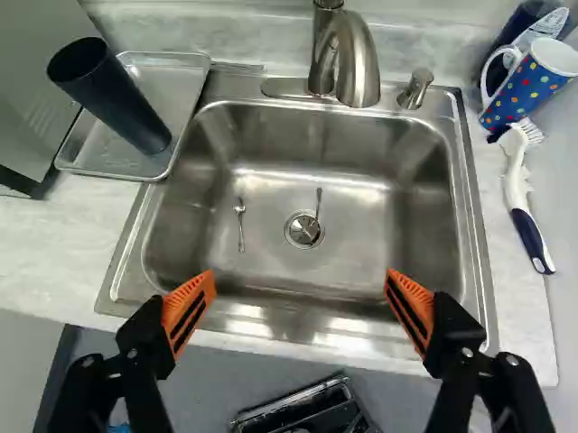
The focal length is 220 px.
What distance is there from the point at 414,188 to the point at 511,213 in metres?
0.19

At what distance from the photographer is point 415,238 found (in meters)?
0.49

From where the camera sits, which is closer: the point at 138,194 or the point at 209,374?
the point at 138,194

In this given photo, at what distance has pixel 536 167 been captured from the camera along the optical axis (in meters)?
0.38

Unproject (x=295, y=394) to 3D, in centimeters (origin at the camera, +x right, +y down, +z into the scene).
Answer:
(-0.3, 80.8, 102.1)

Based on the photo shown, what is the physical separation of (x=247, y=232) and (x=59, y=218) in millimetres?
370

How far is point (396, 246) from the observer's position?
0.56 meters

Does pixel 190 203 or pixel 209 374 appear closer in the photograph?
pixel 190 203

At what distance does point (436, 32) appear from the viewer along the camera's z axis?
407 millimetres

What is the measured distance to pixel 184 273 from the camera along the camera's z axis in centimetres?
44.6

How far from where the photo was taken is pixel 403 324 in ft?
0.49

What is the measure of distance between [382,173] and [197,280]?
563 mm

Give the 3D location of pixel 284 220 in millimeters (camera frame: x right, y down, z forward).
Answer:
(-36, -13, 613)

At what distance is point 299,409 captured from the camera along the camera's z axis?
1.01m

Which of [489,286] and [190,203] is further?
[190,203]

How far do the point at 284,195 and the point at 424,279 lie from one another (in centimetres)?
40.4

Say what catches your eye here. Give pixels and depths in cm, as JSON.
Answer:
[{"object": "brush", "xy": [517, 185], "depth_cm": 37.9}, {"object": "dark cup", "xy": [114, 98], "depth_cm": 30.8}, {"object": "tray", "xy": [183, 81], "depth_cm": 48.7}, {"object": "spotted mug", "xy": [532, 89], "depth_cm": 33.4}]

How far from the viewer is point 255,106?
47.5 centimetres
